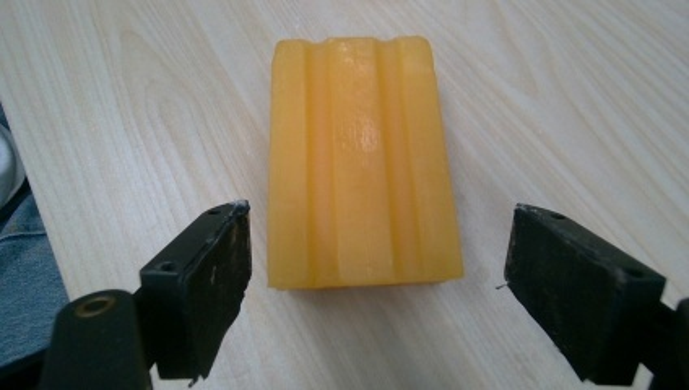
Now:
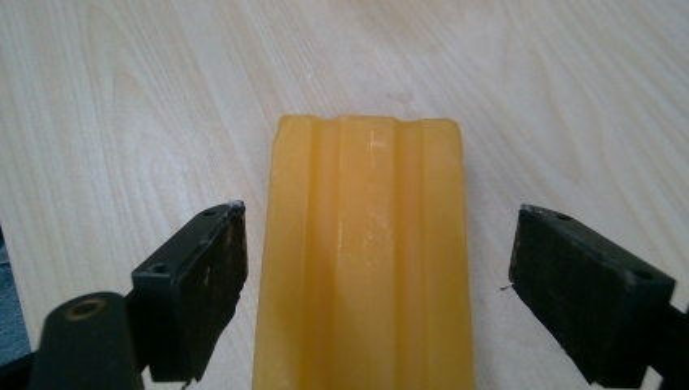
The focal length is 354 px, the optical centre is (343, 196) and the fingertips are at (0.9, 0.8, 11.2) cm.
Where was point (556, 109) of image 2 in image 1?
[511, 40]
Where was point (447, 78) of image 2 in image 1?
[417, 21]
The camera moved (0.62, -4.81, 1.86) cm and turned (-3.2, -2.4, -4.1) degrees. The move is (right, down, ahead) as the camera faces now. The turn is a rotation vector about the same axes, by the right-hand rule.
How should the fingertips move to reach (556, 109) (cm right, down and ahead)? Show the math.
Match in image 1: (511, 40)
Lens distortion: small
With the camera's turn undone = (511, 40) rotated by (3.2, 2.4, 4.1) degrees = (546, 26)
Disparity in y = 26 - 109 = -83 px
Pixels from centre = 26 - 196 = -170 px
Depth = (focal length · move down - pixels from centre · move ahead) / disparity = (354 · (-4.81) - (-170) · 1.86) / (-83) = (-1702.74 - (-316.2)) / (-83) = -1386.54 / (-83) = 16.7 cm
Right of the camera = (x - centre x) · depth / focal length = (556 - 343) · 16.7 / 354 = 10.0 cm
Down from the camera = (y - centre y) · depth / focal length = (109 - 196) · 16.7 / 354 = -4.1 cm
From the fingertips = (right, down, depth) - fingertips = (10.0, -4.1, 16.7) - (0.9, 0.8, 11.2) = (9.1, -4.9, 5.5) cm
Between the fingers? no
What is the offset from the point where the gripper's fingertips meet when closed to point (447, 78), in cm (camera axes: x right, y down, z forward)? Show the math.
Match in image 1: (417, 21)
Lens distortion: small
With the camera's turn undone = (417, 21) rotated by (3.2, 2.4, 4.1) degrees = (449, 0)
Disparity in y = 0 - 78 = -78 px
Pixels from centre = 0 - 196 = -196 px
Depth = (focal length · move down - pixels from centre · move ahead) / disparity = (354 · (-4.81) - (-196) · 1.86) / (-78) = (-1702.74 - (-364.56)) / (-78) = -1338.18 / (-78) = 17.2 cm
Right of the camera = (x - centre x) · depth / focal length = (447 - 343) · 17.2 / 354 = 5.1 cm
Down from the camera = (y - centre y) · depth / focal length = (78 - 196) · 17.2 / 354 = -5.7 cm
From the fingertips = (right, down, depth) - fingertips = (5.1, -5.7, 17.2) - (0.9, 0.8, 11.2) = (4.2, -6.5, 6.0) cm
Between the fingers? no
